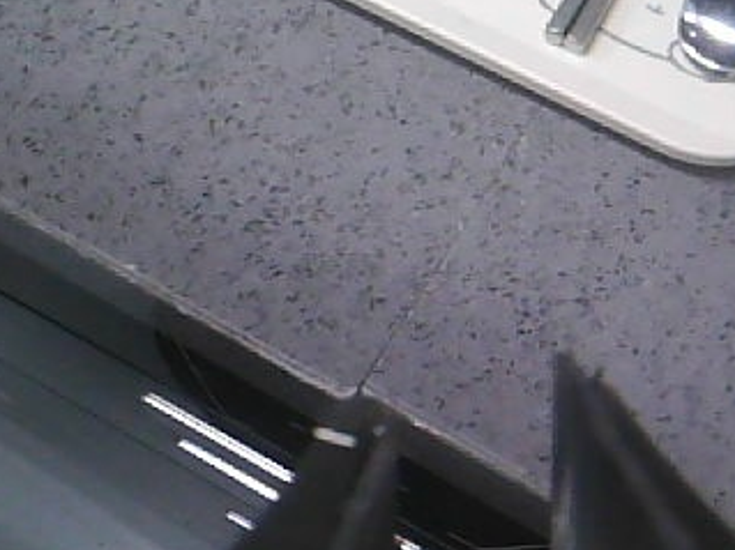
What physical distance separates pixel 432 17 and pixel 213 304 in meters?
0.12

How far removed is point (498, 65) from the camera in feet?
1.13

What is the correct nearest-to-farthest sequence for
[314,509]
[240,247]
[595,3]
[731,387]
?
1. [314,509]
2. [731,387]
3. [240,247]
4. [595,3]

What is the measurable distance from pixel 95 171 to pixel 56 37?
0.05 metres

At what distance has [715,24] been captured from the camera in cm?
35.6

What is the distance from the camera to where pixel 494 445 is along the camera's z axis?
1.010 ft

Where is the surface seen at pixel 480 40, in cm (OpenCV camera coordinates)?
(3.6, -7.6, 36.1)

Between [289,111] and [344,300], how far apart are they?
6.7 centimetres

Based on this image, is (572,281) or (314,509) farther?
(572,281)

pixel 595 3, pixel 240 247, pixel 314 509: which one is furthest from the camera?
pixel 595 3

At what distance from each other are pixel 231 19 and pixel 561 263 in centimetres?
13.7

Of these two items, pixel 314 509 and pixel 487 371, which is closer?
pixel 314 509

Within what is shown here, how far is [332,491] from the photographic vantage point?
0.308 ft

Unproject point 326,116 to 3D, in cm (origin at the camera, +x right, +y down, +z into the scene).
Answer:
(-1.3, -5.0, 35.6)

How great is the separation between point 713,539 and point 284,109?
0.29 m

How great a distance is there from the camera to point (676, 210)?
333 mm

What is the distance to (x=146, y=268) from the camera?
337 mm

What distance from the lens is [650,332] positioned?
318mm

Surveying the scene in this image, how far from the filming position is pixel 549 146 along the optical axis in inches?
13.61

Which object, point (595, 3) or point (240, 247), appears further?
point (595, 3)

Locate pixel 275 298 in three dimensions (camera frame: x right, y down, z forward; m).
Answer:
(-0.026, 0.006, 0.331)

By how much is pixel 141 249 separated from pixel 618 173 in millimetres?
144

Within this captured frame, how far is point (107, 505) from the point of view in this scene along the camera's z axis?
1182mm
